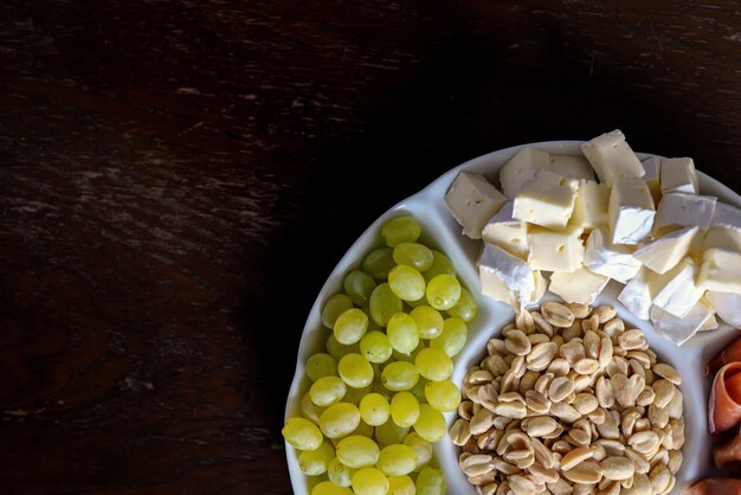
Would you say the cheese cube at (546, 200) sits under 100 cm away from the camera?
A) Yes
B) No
A
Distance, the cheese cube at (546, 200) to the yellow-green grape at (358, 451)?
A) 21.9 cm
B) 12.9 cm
B
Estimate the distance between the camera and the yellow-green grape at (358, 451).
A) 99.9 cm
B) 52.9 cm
B
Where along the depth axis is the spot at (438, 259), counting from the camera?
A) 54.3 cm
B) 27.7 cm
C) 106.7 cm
A
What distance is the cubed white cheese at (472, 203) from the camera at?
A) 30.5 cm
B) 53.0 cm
B
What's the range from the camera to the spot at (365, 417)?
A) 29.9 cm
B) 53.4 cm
B
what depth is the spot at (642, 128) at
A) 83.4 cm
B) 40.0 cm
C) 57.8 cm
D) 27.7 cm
C
